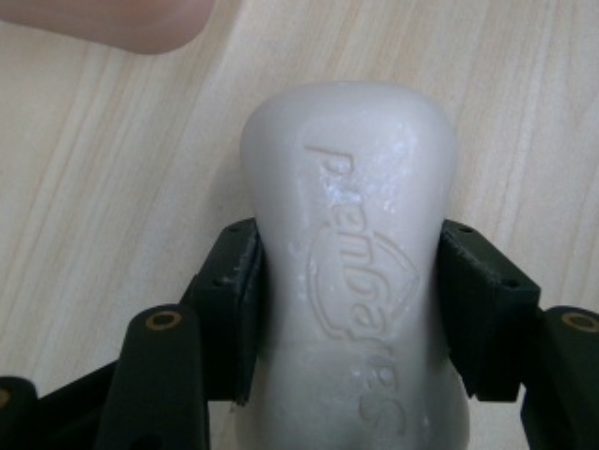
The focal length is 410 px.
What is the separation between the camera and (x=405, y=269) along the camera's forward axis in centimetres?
7.3

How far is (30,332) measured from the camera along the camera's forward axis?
0.12 metres

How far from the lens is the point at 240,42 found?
137 mm

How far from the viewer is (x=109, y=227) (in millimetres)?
129

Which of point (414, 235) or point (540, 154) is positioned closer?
point (414, 235)

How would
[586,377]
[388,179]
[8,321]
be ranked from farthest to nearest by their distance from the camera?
[8,321], [388,179], [586,377]

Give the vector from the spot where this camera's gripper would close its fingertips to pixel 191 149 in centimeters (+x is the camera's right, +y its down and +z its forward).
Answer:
(-4.7, -3.2, 1.8)

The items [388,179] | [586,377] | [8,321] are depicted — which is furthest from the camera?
[8,321]

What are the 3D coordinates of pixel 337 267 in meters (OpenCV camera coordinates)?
(0.007, 0.007, 0.072)

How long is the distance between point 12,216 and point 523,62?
0.17m

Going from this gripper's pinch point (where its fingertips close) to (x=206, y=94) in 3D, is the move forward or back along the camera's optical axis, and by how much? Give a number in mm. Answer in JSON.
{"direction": "forward", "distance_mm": 21}

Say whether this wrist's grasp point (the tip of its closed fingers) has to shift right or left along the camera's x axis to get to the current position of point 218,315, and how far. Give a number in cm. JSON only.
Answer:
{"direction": "left", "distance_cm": 2.6}

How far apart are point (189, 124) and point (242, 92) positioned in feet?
0.07

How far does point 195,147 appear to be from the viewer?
13.2 centimetres

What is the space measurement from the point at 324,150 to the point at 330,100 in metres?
0.01

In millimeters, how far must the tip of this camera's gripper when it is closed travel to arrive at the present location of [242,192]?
39

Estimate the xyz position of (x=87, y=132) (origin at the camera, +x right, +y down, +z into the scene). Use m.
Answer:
(-0.069, -0.030, 0.134)

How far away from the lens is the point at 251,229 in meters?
0.09

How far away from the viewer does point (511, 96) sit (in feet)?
0.43

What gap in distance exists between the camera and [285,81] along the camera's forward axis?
0.13 m

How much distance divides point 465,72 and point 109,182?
0.398 feet

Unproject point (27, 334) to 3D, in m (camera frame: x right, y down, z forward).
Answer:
(-0.083, 0.033, 0.125)

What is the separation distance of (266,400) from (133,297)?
7.1cm

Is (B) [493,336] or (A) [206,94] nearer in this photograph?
(B) [493,336]

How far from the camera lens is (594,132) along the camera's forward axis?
12.8 cm

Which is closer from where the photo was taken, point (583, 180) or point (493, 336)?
point (493, 336)
